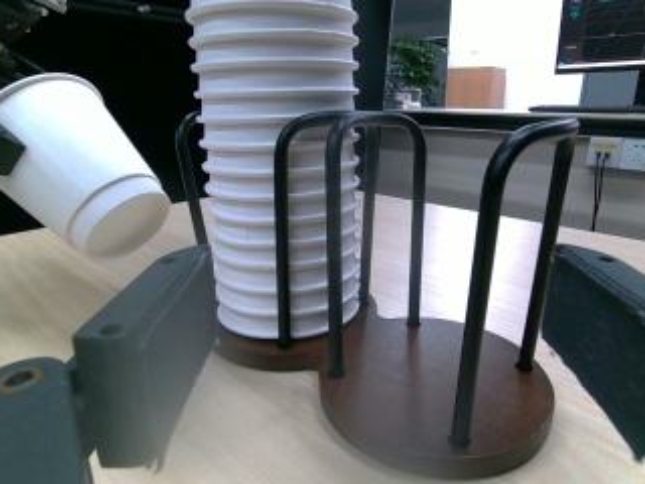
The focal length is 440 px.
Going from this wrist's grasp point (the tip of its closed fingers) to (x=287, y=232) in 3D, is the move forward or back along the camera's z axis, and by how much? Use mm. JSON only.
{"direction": "forward", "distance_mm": 98}

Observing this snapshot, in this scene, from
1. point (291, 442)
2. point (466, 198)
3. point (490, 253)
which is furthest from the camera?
point (466, 198)

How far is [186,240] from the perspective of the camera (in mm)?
446

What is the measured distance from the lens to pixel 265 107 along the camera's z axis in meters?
0.201

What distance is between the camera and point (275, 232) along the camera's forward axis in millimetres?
211

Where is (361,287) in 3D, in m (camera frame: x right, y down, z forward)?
(0.025, 0.028, 0.269)

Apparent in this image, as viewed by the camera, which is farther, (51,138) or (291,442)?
(51,138)

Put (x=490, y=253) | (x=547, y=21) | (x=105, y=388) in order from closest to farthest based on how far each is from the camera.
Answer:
(x=105, y=388) → (x=490, y=253) → (x=547, y=21)

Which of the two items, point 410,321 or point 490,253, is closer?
point 490,253

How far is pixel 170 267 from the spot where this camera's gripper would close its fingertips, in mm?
57

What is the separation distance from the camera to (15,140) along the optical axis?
0.247m

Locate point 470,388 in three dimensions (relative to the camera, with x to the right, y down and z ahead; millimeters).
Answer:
(52, 51, 151)

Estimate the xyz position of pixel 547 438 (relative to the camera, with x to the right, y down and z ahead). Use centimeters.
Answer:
(9.4, 8.2, 17.7)

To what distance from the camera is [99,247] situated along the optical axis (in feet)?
0.878

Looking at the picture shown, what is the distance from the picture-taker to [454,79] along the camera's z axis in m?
4.111

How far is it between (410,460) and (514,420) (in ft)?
0.155

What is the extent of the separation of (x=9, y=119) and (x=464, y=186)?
1.498 metres

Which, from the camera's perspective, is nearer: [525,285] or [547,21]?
[525,285]

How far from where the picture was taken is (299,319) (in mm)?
232

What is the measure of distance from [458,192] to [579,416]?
4.852 feet

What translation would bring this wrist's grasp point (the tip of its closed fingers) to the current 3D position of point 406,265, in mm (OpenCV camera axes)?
(58, 11, 260)

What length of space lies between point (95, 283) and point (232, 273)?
17.1 cm

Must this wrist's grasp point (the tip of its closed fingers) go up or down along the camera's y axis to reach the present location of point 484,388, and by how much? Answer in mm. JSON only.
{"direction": "down", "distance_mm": 57}

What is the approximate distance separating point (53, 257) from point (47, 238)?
6.8 centimetres

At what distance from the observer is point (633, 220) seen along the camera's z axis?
1.236 metres

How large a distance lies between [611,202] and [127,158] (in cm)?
140.0

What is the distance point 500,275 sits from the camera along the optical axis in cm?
34.9
